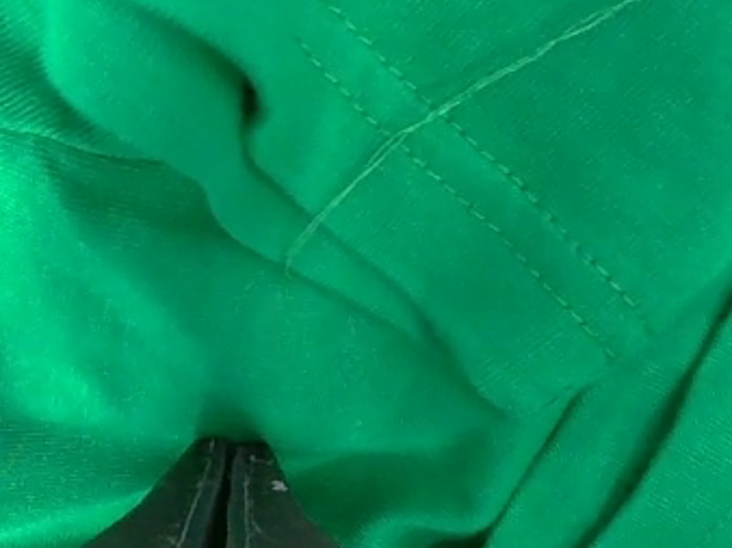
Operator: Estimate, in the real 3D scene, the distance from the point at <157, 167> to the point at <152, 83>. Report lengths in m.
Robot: Around 0.012 meters.
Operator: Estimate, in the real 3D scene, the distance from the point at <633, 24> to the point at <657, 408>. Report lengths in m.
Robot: Around 0.061 meters.
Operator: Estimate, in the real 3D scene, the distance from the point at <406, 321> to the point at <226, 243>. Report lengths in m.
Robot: Around 0.029 meters.
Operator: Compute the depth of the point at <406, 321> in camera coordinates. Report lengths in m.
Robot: Around 0.127 meters.
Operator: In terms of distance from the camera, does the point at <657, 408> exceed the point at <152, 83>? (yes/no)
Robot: Yes.
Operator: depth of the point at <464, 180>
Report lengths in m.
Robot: Around 0.118 meters.
